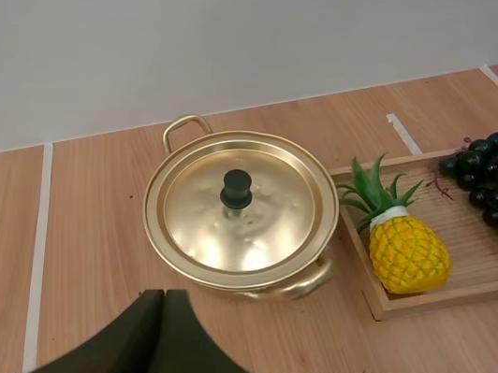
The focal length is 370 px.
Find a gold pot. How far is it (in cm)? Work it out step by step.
Position in the image: (249, 236)
Edge pixels: (148, 186), (331, 234)
Size in pixels = √((331 - 148)² + (234 - 186)²) = 189 px
True size ≈ 16.3 cm
Distance = focal length · true size / size in pixels = 370 · 16.3 / 189 = 31.9 cm
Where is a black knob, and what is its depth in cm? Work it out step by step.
Position in the image: (237, 196)
Edge pixels: (235, 169), (235, 208)
Size in pixels = 208 - 169 = 39 px
True size ≈ 3.3 cm
Distance = focal length · true size / size in pixels = 370 · 3.3 / 39 = 31.3 cm
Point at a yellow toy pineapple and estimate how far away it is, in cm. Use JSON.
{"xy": [409, 257], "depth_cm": 28.8}
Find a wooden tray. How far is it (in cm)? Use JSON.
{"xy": [472, 242], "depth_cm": 35.0}
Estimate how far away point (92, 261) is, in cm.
38.3
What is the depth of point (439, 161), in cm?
39.8
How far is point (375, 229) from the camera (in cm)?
31.9
